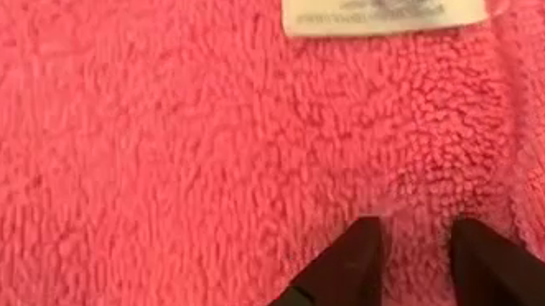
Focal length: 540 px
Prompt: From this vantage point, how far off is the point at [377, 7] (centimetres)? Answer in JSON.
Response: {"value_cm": 12.4}

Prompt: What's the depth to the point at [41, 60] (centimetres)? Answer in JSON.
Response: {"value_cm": 14.1}

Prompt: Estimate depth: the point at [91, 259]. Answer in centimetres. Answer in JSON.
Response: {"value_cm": 13.6}

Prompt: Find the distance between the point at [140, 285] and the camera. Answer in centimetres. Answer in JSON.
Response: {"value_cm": 13.3}

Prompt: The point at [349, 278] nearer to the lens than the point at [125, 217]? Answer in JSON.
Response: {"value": true}

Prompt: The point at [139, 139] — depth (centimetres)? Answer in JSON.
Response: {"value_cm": 13.7}

